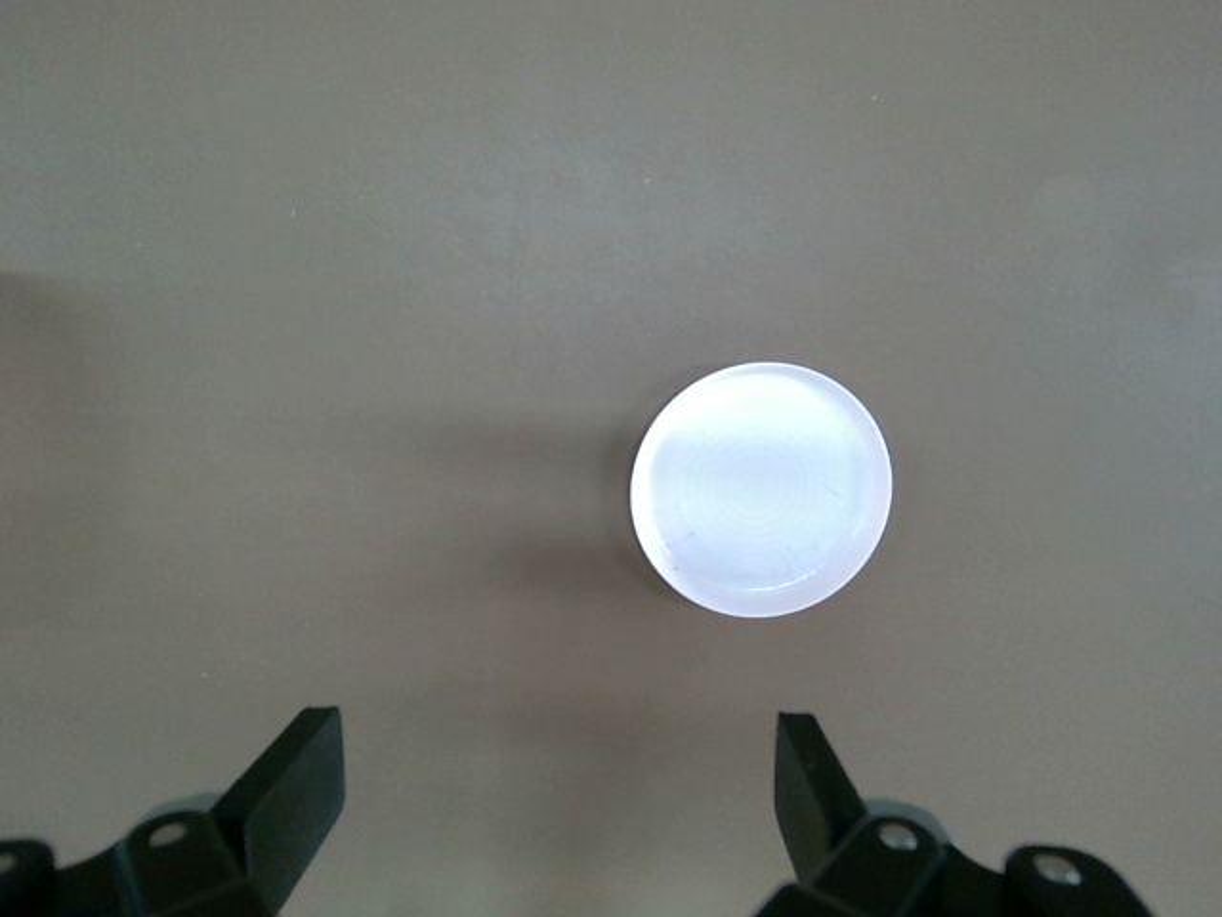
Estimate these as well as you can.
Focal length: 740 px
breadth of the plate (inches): 7.4
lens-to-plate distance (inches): 21.1
